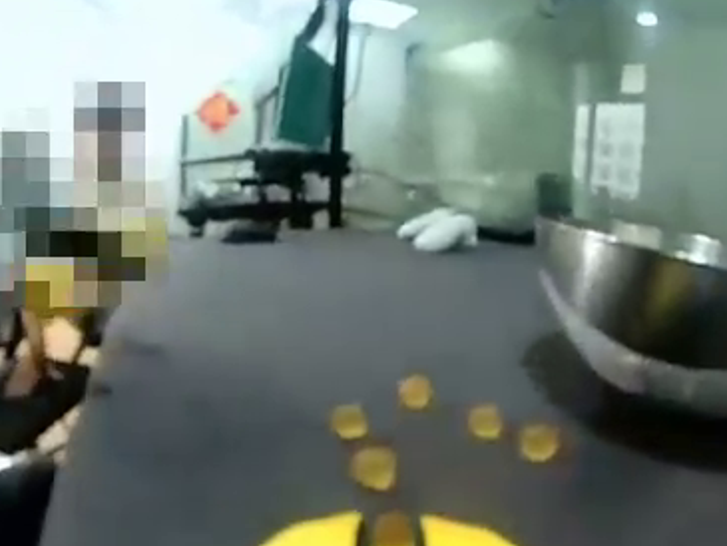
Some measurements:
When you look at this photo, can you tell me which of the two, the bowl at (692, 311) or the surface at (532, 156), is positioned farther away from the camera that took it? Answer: Farther: the surface at (532, 156)
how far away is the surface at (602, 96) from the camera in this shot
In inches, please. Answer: Depth: 24.6 inches.
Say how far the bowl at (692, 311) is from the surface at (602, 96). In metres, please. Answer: Roughly 0.683 metres.
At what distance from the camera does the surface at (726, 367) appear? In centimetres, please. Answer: Depth: 11.7 centimetres.
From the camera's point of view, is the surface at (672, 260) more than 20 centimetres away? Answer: No.
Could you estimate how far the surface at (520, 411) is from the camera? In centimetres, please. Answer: It's 19.0 centimetres away.
